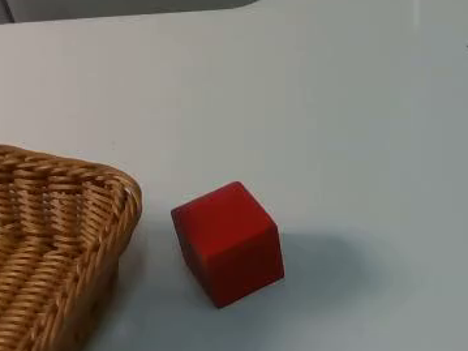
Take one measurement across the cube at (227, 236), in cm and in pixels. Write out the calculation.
Real size ≈ 6.9 cm
Opposite edges: (206, 193), (254, 291)
Apparent size = √((254 - 206)² + (291 - 193)²) = 109 px
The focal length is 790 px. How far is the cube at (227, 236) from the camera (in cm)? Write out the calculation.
Depth = focal length · real size / apparent size = 790 · 6.9 / 109 = 50.0 cm
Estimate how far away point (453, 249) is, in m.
0.52
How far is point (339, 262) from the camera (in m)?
0.52
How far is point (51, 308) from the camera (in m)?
0.43
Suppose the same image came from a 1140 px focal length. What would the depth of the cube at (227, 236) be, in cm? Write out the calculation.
Depth = focal length · real size / apparent size = 1140 · 6.9 / 109 = 72.2 cm
